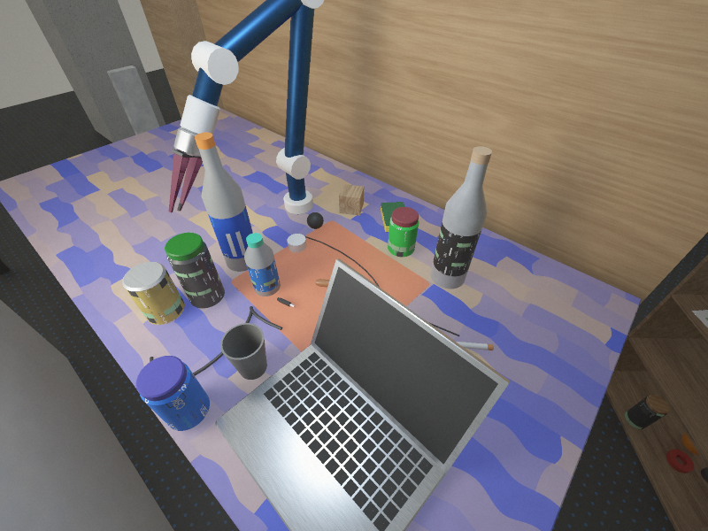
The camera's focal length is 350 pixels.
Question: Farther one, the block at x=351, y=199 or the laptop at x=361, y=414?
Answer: the block

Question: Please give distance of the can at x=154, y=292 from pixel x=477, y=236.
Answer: 60.5 cm

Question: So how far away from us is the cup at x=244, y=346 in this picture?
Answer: 61.8 cm

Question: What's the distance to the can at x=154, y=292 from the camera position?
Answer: 63.1 cm

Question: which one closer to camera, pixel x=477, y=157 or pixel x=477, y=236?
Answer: pixel x=477, y=157

